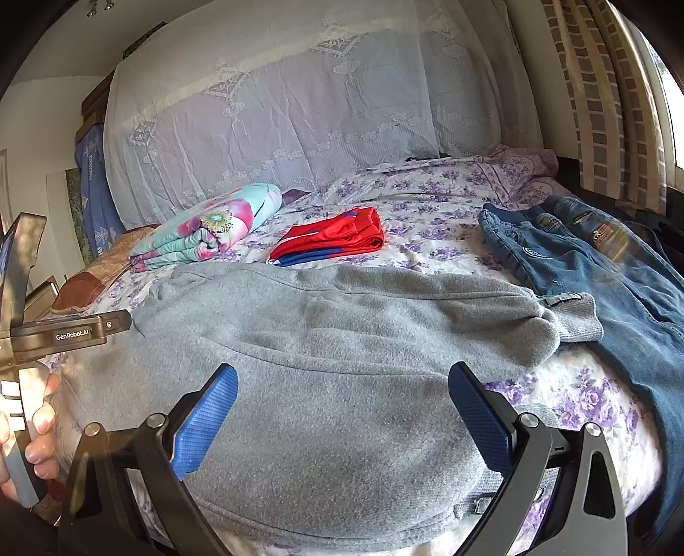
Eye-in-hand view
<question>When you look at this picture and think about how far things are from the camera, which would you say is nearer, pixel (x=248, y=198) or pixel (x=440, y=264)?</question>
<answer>pixel (x=440, y=264)</answer>
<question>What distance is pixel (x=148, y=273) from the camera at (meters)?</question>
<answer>0.625</answer>
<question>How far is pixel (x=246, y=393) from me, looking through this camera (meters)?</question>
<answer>0.203</answer>
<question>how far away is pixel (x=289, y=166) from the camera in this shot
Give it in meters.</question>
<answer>0.875</answer>
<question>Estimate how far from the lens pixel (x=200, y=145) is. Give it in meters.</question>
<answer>0.816</answer>
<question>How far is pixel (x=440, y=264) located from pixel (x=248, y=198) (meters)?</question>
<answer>0.623</answer>
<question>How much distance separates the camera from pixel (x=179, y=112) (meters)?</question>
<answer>0.724</answer>
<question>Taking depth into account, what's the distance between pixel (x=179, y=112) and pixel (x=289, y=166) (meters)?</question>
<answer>0.561</answer>
